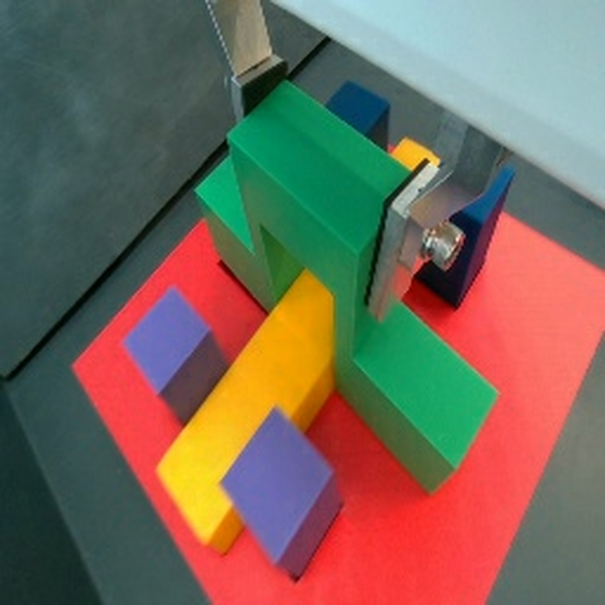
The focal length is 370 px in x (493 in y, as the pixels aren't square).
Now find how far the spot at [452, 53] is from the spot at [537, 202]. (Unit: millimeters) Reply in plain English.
The spot at [537, 202] and the spot at [452, 53] sit about 289 millimeters from each other.
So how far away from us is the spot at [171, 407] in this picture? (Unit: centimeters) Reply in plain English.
The depth of the spot at [171, 407] is 16.5 centimeters.
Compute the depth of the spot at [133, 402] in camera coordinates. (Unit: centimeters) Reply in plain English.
The spot at [133, 402] appears at a camera distance of 21.5 centimeters.
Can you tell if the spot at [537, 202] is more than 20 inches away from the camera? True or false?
False.
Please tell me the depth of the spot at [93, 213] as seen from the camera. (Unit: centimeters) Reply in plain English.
The z-distance from the camera to the spot at [93, 213] is 32.1 centimeters.
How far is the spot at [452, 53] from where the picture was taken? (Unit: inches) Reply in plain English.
In camera coordinates, the spot at [452, 53] has a depth of 2.5 inches.
